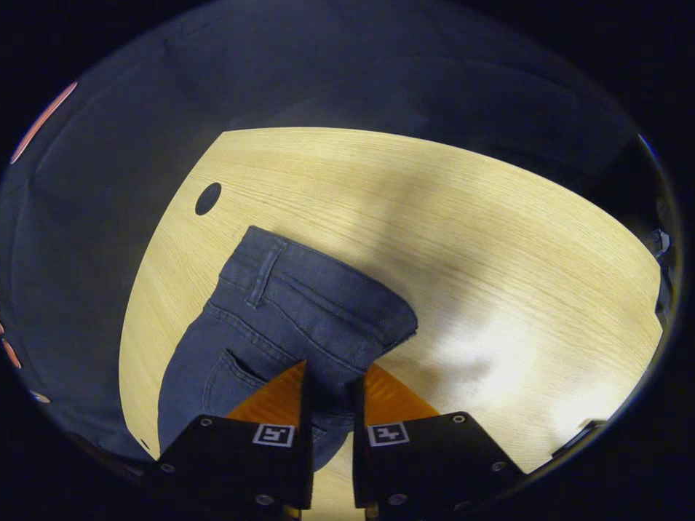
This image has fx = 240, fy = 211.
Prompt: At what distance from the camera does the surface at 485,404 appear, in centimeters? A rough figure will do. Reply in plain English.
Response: Looking through the camera, the surface at 485,404 is about 12 cm away.

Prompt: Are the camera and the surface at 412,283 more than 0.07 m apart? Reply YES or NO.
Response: YES

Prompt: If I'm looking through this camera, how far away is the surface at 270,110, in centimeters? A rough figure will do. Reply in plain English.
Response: The z-distance from the camera to the surface at 270,110 is 36 cm.

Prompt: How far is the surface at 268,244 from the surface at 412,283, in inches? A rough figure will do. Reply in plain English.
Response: The actual distance between the surface at 268,244 and the surface at 412,283 is close to 5 in.

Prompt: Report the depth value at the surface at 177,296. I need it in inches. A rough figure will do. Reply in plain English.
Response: The camera sees the surface at 177,296 at a depth of 10 in.

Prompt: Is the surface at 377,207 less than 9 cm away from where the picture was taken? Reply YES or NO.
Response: NO

